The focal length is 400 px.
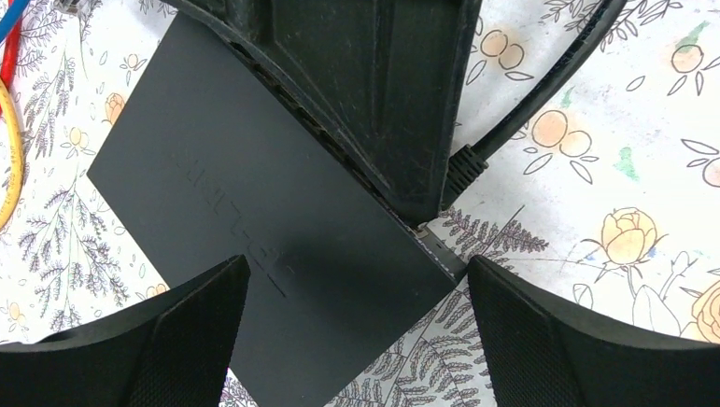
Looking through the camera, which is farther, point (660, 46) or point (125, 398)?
point (660, 46)

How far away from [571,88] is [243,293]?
134 millimetres

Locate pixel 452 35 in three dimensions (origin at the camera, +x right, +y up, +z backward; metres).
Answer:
(0.024, 0.043, -0.103)

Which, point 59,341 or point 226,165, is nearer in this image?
point 59,341

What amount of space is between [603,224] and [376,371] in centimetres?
10.6

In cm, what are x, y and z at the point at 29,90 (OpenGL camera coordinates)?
(-20.9, 7.2, -25.5)

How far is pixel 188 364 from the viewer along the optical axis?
0.10 metres

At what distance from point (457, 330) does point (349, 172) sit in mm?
75

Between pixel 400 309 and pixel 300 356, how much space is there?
0.153 ft

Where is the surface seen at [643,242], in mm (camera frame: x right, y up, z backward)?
(94, -13, -130)

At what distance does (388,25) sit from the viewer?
10.7 cm

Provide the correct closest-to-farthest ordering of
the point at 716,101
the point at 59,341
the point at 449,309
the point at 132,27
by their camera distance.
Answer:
1. the point at 59,341
2. the point at 716,101
3. the point at 449,309
4. the point at 132,27

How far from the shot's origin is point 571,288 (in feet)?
0.46

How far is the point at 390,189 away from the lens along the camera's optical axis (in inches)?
5.21

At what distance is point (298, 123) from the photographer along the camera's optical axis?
0.15m

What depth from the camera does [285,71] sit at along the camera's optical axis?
118mm

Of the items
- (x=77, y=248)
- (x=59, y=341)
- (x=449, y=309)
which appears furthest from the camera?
(x=77, y=248)

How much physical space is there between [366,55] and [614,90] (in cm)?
8.4

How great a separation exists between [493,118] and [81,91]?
0.23 meters

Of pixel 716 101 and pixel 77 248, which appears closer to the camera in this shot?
pixel 716 101

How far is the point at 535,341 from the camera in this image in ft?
0.30

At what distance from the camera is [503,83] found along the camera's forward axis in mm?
144

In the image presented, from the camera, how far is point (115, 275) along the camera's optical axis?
234 mm
